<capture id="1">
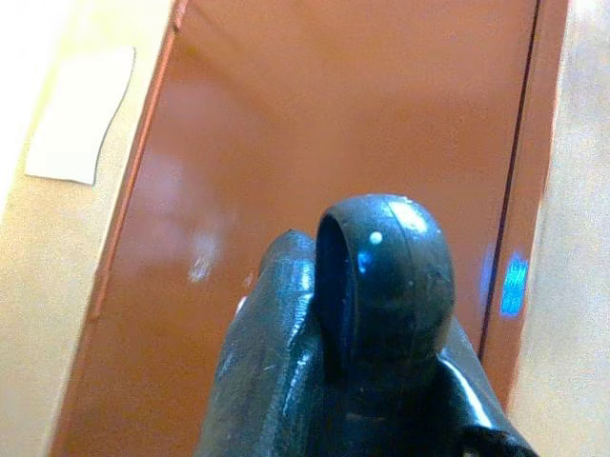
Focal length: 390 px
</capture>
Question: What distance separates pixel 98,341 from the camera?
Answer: 901 mm.

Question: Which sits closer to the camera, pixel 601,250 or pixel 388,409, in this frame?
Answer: Pixel 388,409.

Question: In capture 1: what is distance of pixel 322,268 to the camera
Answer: 64 mm.

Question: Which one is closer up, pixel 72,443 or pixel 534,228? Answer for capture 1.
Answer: Pixel 534,228.

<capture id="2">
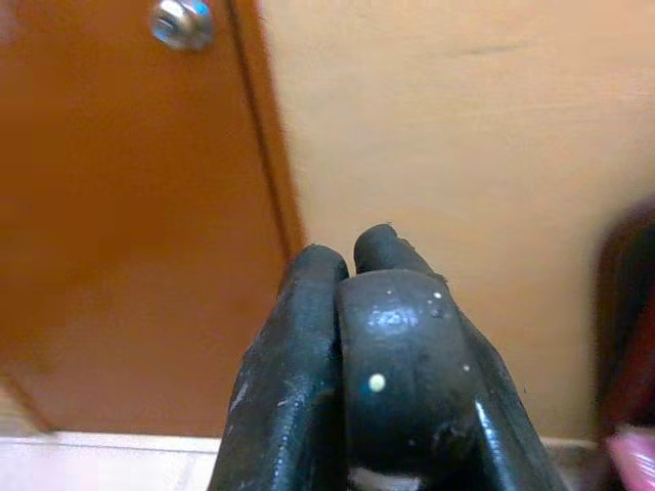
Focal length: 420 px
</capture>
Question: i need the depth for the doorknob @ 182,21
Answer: 462 mm.

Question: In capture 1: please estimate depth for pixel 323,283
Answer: 64 mm.

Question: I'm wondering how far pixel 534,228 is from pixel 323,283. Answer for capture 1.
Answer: 552 mm.

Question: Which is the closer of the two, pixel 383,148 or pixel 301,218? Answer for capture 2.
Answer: Pixel 383,148.

